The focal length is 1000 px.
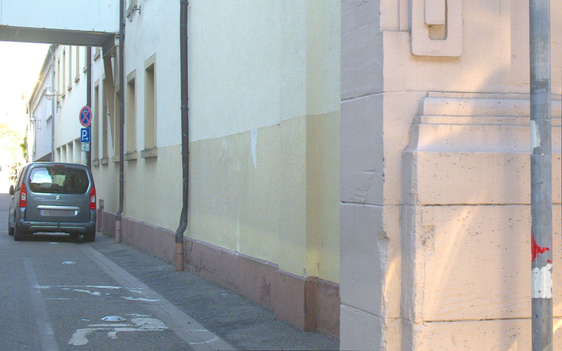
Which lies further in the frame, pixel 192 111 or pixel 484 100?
pixel 192 111

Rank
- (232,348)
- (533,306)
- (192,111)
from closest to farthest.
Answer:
(533,306), (232,348), (192,111)

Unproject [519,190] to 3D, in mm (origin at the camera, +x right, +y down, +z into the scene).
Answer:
(730, 57, 3046)

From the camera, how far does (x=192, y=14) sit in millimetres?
13744

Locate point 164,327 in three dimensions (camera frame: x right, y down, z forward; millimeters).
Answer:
(-1025, 1384, 8957)

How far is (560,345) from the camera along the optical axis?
10.1 feet

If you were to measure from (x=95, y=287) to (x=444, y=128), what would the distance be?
9.76 m

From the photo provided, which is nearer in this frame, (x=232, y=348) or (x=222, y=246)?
(x=232, y=348)

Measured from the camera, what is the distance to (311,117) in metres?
8.08

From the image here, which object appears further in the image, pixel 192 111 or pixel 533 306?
pixel 192 111

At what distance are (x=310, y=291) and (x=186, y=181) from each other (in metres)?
7.00

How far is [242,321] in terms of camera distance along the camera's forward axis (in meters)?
9.14

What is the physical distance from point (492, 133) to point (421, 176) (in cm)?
27

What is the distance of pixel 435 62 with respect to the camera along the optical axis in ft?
10.1

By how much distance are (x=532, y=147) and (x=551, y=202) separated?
0.92 ft

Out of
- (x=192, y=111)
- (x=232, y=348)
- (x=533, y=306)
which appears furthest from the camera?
(x=192, y=111)

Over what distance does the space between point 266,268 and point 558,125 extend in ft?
22.4

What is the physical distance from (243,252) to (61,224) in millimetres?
11955

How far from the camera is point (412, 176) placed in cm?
301

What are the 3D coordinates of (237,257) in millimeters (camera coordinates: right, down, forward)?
(-458, 932, 11032)

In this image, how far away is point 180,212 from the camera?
1521cm

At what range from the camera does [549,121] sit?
10.2 ft

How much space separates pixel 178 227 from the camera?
15387mm
